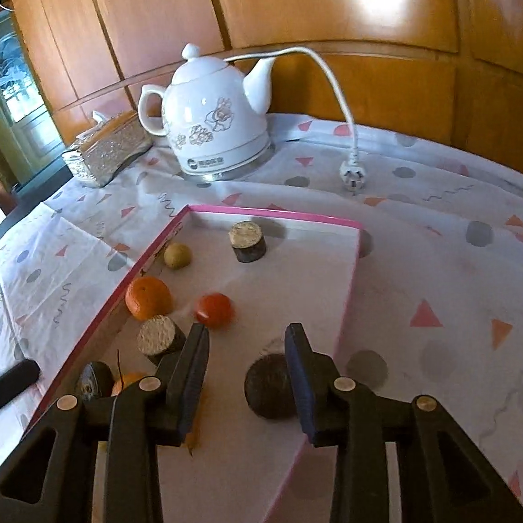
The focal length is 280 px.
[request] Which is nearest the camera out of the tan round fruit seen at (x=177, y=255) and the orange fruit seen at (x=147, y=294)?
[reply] Looks like the orange fruit.
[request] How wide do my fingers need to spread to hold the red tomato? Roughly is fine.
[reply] My estimate is 3 centimeters.
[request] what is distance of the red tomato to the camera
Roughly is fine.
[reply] The depth is 21 centimeters.
